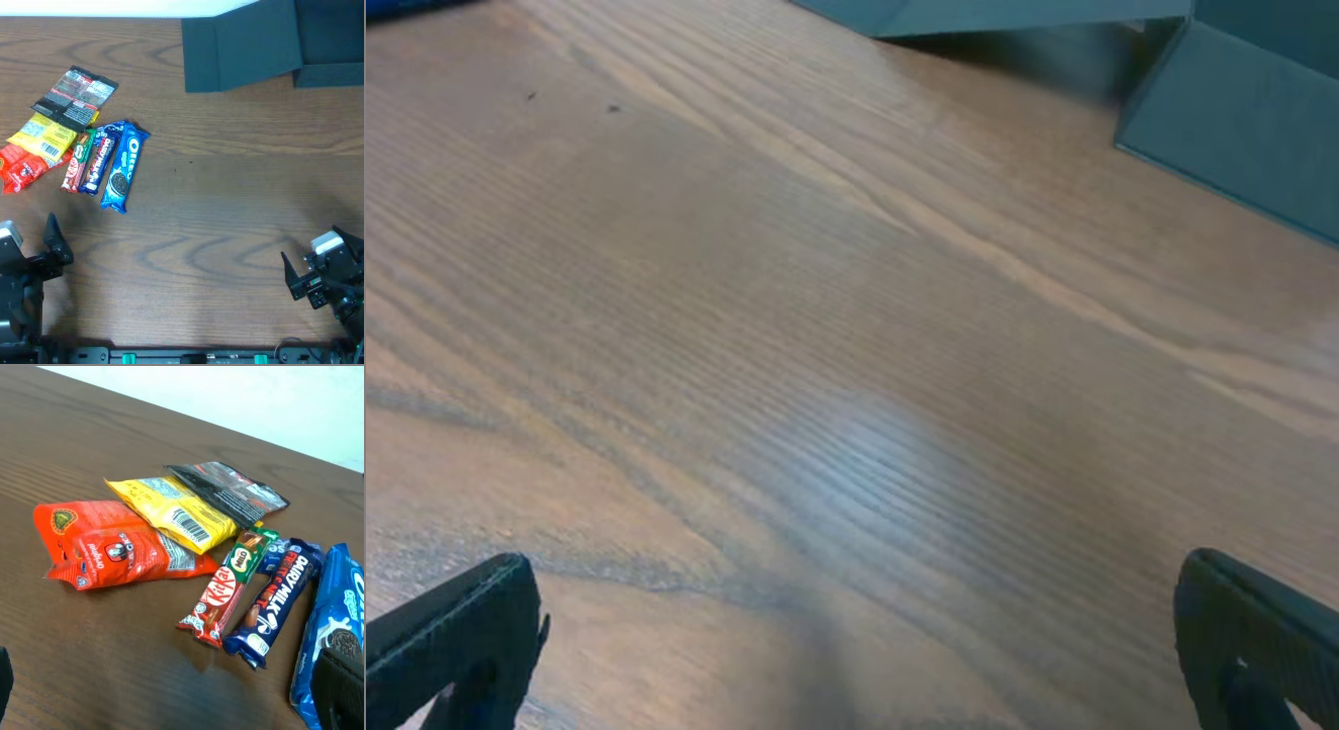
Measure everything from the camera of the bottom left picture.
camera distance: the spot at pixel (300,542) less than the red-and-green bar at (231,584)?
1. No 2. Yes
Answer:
1
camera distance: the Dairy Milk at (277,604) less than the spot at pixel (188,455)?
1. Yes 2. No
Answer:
1
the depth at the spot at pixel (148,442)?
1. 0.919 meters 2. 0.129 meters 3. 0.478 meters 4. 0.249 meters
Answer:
3
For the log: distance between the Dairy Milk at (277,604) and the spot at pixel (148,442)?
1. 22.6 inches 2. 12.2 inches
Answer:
2
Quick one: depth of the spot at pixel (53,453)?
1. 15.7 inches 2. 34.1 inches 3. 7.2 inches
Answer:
1
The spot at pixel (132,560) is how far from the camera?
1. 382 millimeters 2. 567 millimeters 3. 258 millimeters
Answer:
3
